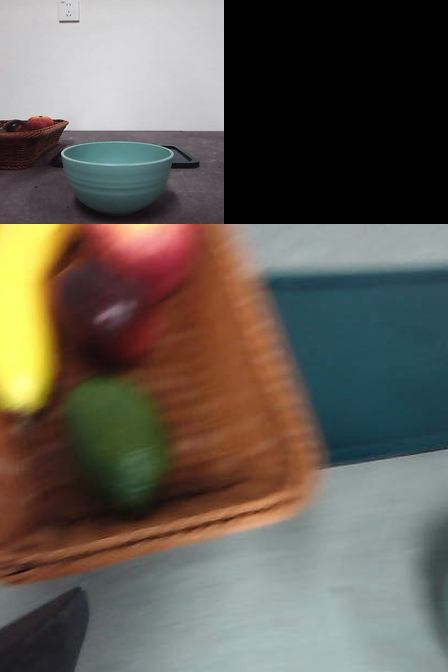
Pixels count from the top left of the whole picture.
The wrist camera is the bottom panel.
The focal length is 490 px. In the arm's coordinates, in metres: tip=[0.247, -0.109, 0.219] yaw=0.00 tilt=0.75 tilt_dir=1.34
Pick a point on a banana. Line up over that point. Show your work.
Banana: at (15, 309)
Where the gripper would land: (208, 641)
Offset right in the picture ≈ -0.123 m
Offset up in the picture ≈ 0.178 m
Picture right, in the arm's axes = (cos(yaw), sin(yaw)) = (cos(0.00), sin(0.00)) = (1.000, 0.000)
Picture up, in the arm's axes = (-sin(yaw), cos(yaw)) = (0.000, 1.000)
Move = offset right × picture right + offset up × picture up = -0.123 × (1.000, 0.000) + 0.178 × (0.000, 1.000) = (-0.123, 0.178) m
Goal = tip + move = (0.247, -0.109) + (-0.123, 0.178) = (0.124, 0.069) m
Distance to move = √((-0.123)² + 0.178²) = 0.216 m
Lined up before moving (within 0.02 m)? 0.216 ≥ 0.02, so no
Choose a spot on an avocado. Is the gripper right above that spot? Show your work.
Avocado: at (118, 441)
Where the gripper would land: (208, 641)
Offset right in the picture ≈ -0.059 m
Offset up in the picture ≈ 0.100 m
Picture right, in the arm's axes = (cos(yaw), sin(yaw)) = (cos(0.00), sin(0.00)) = (1.000, 0.000)
Picture up, in the arm's axes = (-sin(yaw), cos(yaw)) = (0.000, 1.000)
Move = offset right × picture right + offset up × picture up = -0.059 × (1.000, 0.000) + 0.100 × (0.000, 1.000) = (-0.059, 0.100) m
Goal = tip + move = (0.247, -0.109) + (-0.059, 0.100) = (0.188, -0.009) m
Distance to move = √((-0.059)² + 0.100²) = 0.116 m
Lined up (within 0.02 m)? 0.116 ≥ 0.02, so no
